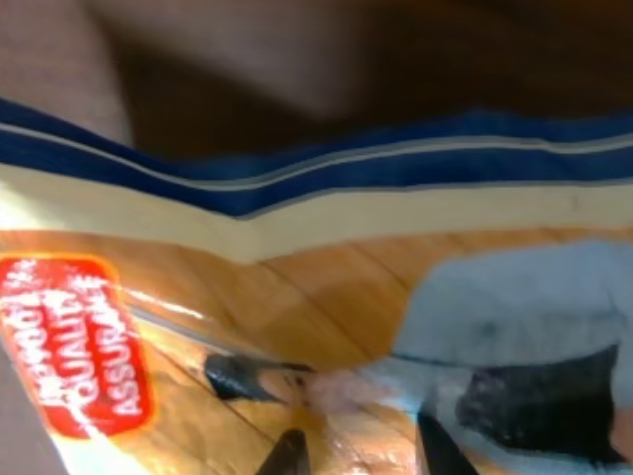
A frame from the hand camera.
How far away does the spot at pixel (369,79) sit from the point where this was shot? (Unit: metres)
Roughly 0.102 metres.
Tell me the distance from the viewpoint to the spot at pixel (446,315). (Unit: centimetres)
Somewhere near 8.3 centimetres.
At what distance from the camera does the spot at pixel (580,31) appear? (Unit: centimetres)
Maybe 9.6 centimetres.
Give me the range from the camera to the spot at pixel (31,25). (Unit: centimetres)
It's about 10.6 centimetres away.
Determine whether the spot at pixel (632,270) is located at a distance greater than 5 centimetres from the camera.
Yes.
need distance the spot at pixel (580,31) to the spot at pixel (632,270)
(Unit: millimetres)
It comes to 43 millimetres.
